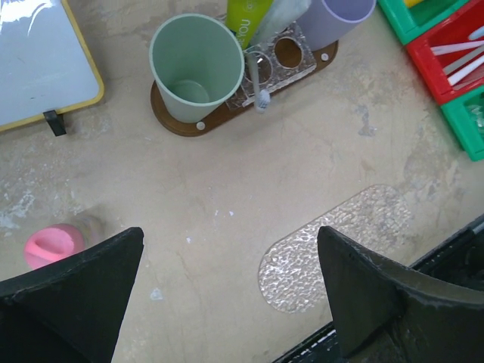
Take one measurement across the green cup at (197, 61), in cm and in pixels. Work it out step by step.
True size ≈ 9.0 cm
Endpoints: (178, 16), (216, 107)
Size in the image = √((216 - 178)² + (107 - 16)²) = 99 px
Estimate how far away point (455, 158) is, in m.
0.547
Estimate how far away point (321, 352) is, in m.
0.459
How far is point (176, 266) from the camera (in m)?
0.409
